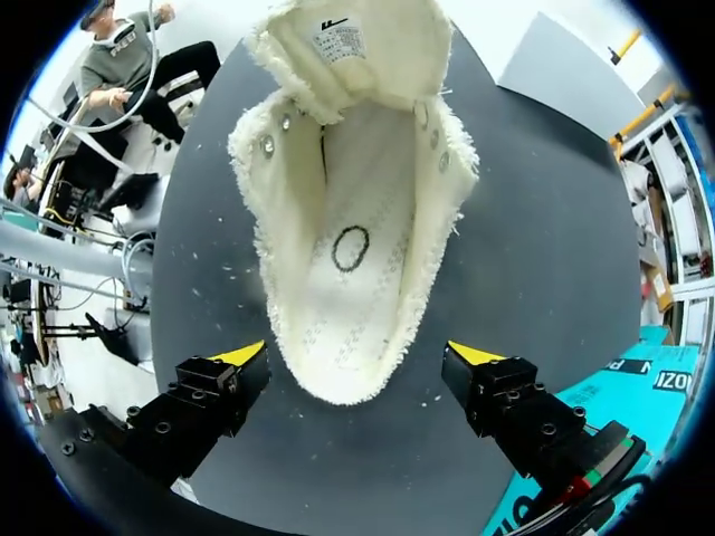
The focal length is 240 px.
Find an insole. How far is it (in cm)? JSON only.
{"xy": [349, 312], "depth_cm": 15.0}
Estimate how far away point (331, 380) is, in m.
0.124
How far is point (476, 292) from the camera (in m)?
0.165
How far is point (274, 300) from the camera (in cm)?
10.8
